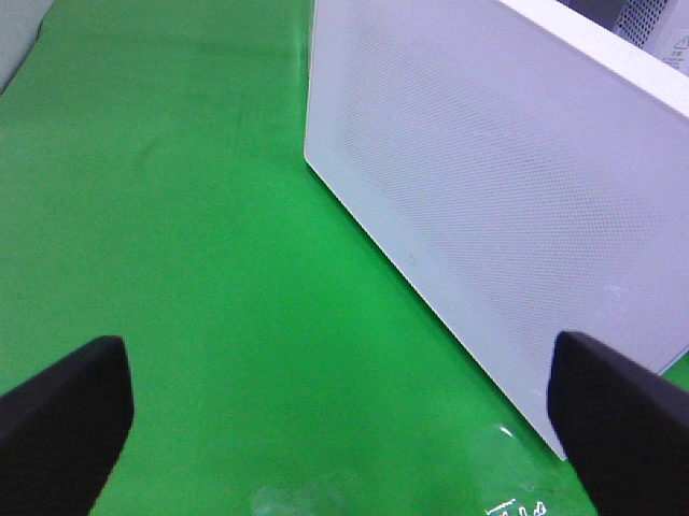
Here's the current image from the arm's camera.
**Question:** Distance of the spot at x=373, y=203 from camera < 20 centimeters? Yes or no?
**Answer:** no

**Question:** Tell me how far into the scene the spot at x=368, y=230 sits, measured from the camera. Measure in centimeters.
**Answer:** 46.2 centimeters

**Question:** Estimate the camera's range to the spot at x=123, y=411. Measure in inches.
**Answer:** 4.6 inches

